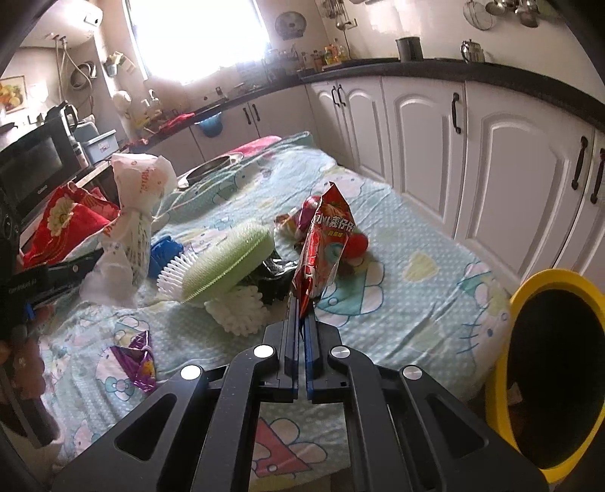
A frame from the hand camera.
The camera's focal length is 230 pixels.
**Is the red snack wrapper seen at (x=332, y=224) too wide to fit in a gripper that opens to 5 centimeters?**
No

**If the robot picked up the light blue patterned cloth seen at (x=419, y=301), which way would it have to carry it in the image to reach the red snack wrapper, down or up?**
up

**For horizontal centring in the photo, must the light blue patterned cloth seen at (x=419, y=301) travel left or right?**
left

